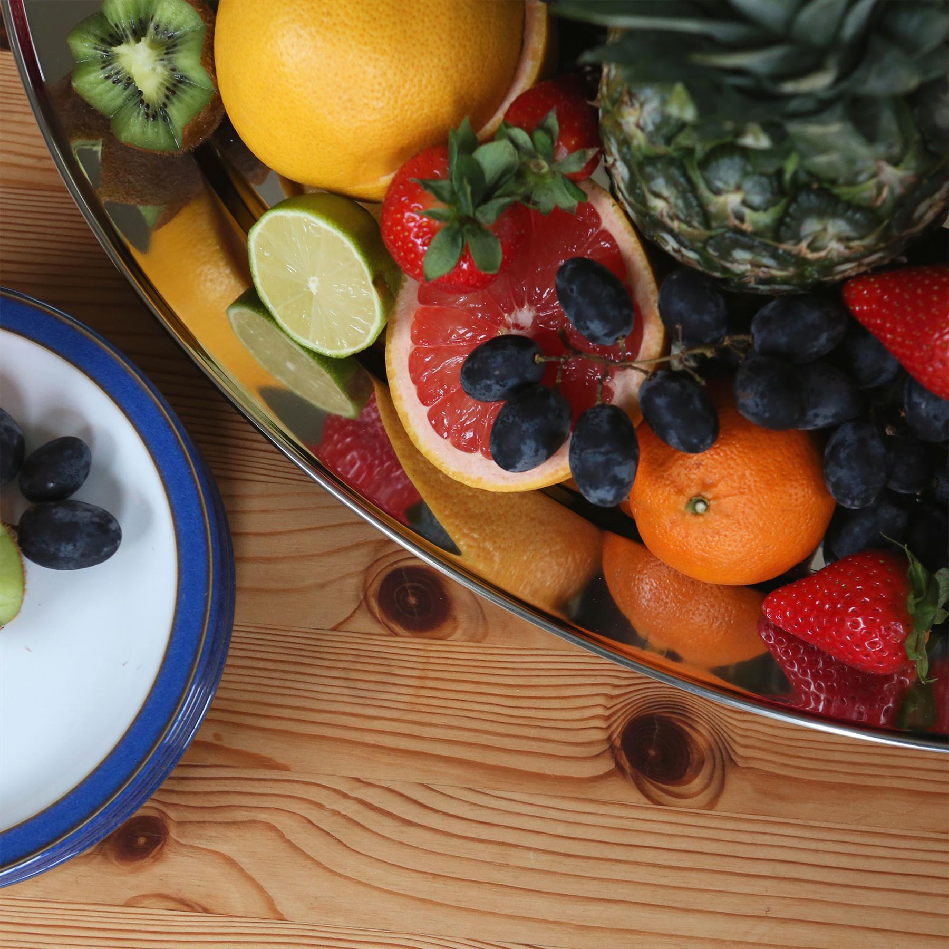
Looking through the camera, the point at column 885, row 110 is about 323 mm away.
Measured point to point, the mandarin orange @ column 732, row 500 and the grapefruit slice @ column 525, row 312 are 88 mm apart.
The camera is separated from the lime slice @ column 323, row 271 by 409 mm.
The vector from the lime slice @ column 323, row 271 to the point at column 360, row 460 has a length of 67 mm.
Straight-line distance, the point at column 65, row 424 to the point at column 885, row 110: 281 mm.
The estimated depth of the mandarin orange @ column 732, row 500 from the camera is 389 mm.
